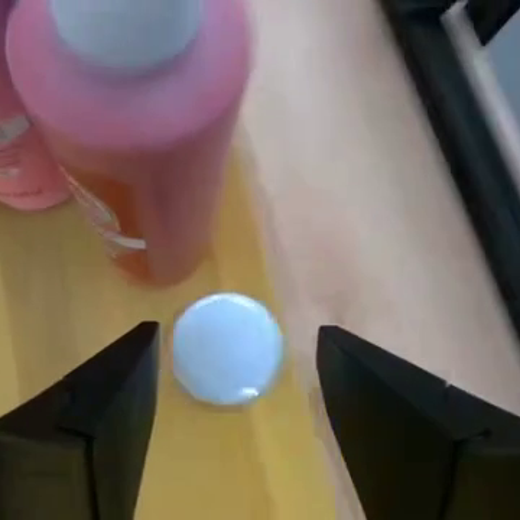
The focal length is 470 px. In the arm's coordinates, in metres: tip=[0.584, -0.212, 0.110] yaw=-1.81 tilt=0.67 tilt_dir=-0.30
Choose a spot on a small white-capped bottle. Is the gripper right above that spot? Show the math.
Small white-capped bottle: at (227, 347)
Spot straight below the gripper: (239, 346)
Error right in the picture ≈ -0.003 m
Error up in the picture ≈ -0.001 m
Picture right, in the arm's axes = (cos(yaw), sin(yaw)) = (cos(-1.81), sin(-1.81)) = (-0.237, -0.972)
Picture up, in the arm's axes = (-sin(yaw), cos(yaw)) = (0.972, -0.237)
Move = error right × picture right + error up × picture up = -0.003 × (-0.237, -0.972) + (-0.001) × (0.972, -0.237) = (0.000, 0.003) m
Target = tip + move = (0.584, -0.212) + (0.000, 0.003) = (0.584, -0.209) m
Length of the move = √(0.000² + 0.003²) = 0.003 m
Lined up (within 0.02 m)? 0.003 < 0.02, so yes
